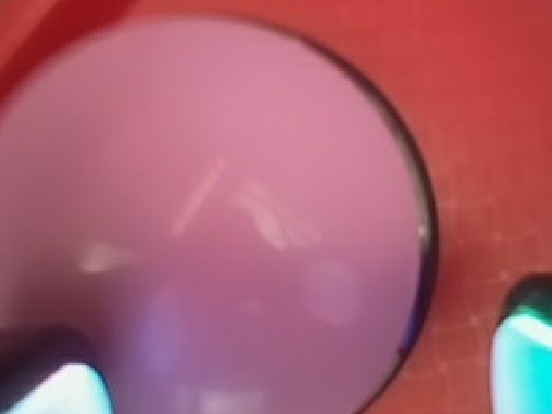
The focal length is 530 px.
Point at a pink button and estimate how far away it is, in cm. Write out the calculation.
Position in the image: (192, 243)
Edge pixels: (27, 78), (369, 400)
Size in pixels = sqrt((369 - 27)**2 + (400 - 78)**2) = 470 px
Physical size ~ 7.3 cm
Distance from the camera = focal length * physical size / size in pixels = 530 * 7.3 / 470 = 8.2 cm
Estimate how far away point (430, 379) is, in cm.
10.8
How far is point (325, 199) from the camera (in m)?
0.081
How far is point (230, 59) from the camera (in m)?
0.082
